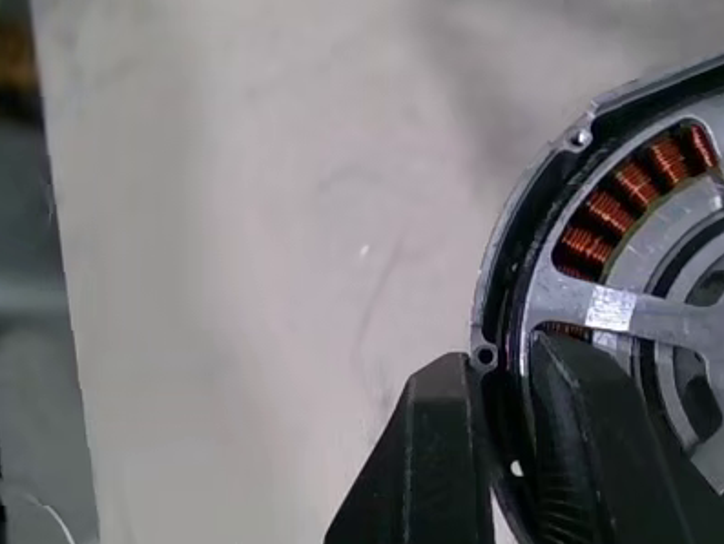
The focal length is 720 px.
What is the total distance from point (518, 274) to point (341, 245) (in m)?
0.061

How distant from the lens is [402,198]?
15.0 cm

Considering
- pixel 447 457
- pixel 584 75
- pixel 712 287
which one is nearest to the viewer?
pixel 447 457

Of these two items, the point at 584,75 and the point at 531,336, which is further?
the point at 584,75

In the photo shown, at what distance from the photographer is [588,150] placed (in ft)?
0.318

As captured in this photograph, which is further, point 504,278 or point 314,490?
point 314,490

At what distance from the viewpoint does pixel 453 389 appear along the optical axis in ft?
0.258

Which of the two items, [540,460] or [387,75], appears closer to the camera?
[540,460]

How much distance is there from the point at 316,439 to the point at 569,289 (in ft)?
0.239

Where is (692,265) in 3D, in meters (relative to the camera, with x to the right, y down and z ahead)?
(0.044, -0.001, 0.091)

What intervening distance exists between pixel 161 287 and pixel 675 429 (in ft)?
0.377

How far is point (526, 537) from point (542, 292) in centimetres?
3.2

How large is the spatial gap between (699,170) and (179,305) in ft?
0.366

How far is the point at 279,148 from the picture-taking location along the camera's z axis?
0.525ft

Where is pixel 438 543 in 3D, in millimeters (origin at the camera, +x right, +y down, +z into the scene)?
(7, 23, 61)

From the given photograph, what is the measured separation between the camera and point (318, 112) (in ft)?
0.520

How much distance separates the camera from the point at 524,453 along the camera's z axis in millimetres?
92

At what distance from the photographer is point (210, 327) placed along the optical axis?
159mm

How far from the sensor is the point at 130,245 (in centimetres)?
16.9

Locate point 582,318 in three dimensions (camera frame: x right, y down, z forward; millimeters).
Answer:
(29, 6, 93)

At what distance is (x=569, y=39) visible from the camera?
143mm

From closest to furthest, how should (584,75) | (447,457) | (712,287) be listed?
1. (447,457)
2. (712,287)
3. (584,75)

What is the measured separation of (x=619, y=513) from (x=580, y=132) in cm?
5.4
